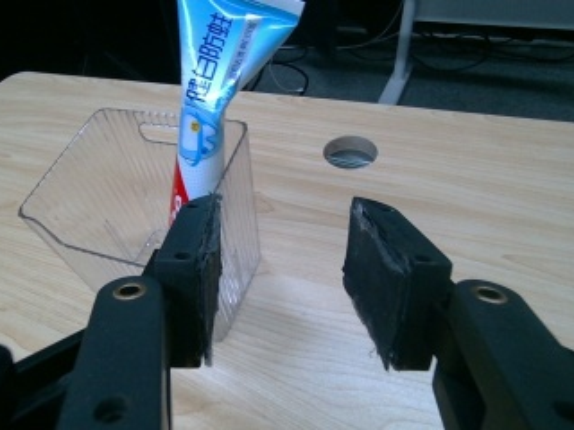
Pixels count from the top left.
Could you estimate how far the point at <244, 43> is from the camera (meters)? 0.175 m.
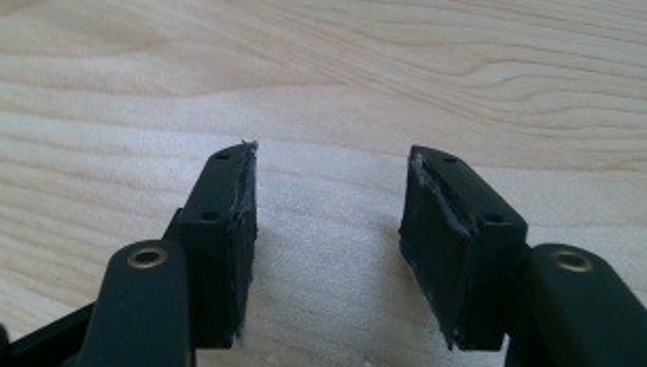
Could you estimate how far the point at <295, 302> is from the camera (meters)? 0.106 m.
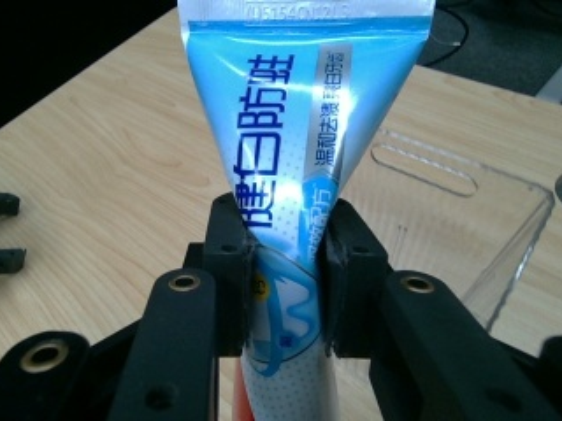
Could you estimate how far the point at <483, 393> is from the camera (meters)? 0.051 m.
